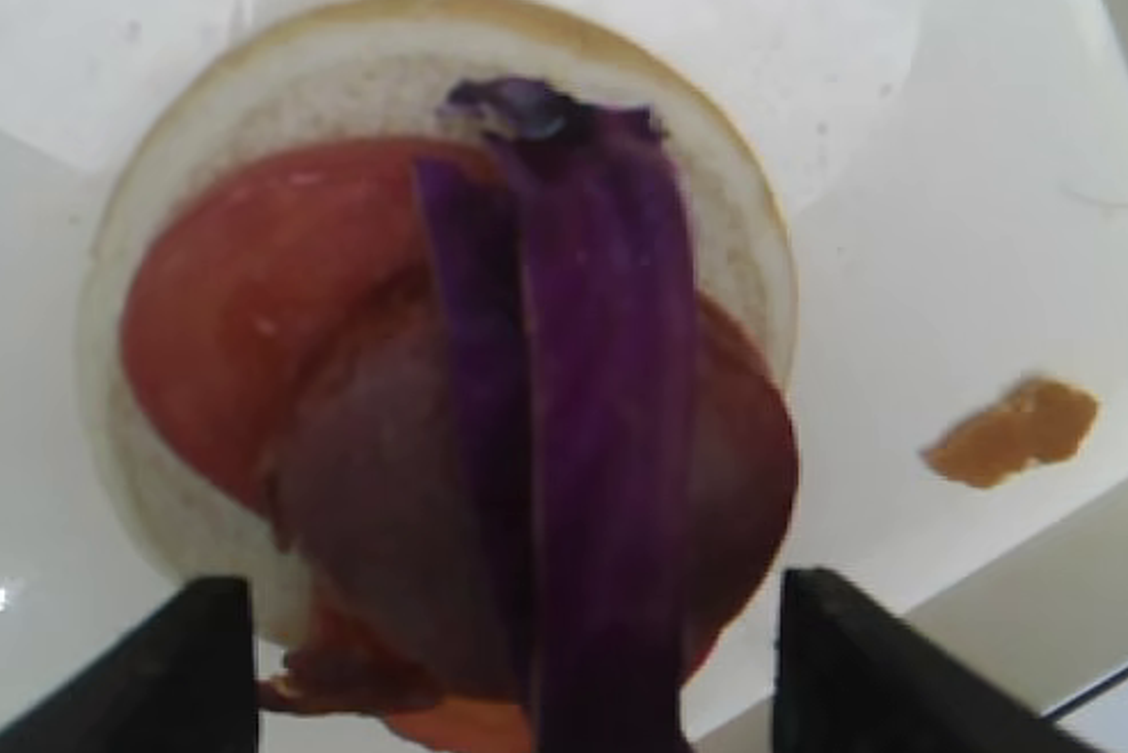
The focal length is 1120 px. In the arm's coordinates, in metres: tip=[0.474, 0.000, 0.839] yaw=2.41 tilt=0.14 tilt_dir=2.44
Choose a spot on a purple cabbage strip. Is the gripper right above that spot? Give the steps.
Purple cabbage strip: pixel (586, 539)
Where the gripper would land: (519, 655)
Gap right in the picture: about 0.005 m
Gap up in the picture: about 0.019 m
Picture right, in the arm's axes = (cos(yaw), sin(yaw)) = (cos(2.41), sin(2.41)) = (-0.744, 0.668)
Picture up, in the arm's axes = (-sin(yaw), cos(yaw)) = (-0.668, -0.744)
Move = gap right * picture right + gap up * picture up = 0.005 * (-0.744, 0.668) + 0.019 * (-0.668, -0.744) = (-0.016, -0.011) m
Goal = tip + move = (0.474, 0.000) + (-0.016, -0.011) = (0.458, -0.011) m
Length of the move = sqrt((-0.016)^2 + (-0.011)^2) = 0.019 m
Lined up (within 0.02 m)? 0.019 < 0.02, so yes
